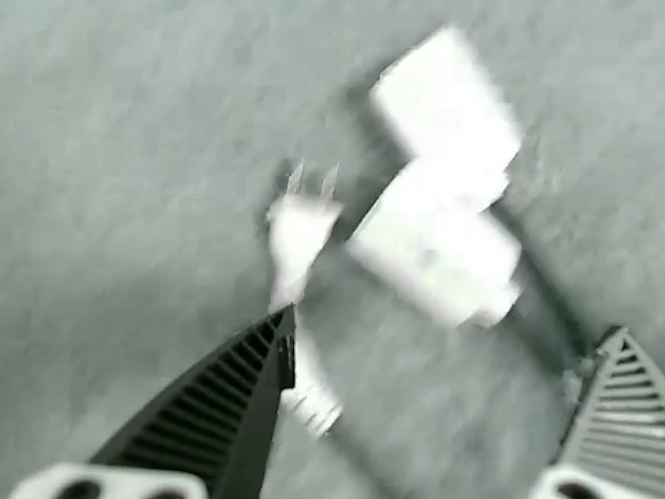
[INFO] the small white plug near (300, 230) distance from lens: 19.2 cm
[INFO] the spot at pixel (406, 105) distance from lens: 17.5 cm
[INFO] the spot at pixel (442, 290) distance from lens: 18.1 cm
[INFO] the spot at pixel (142, 264) distance from lens: 20.6 cm
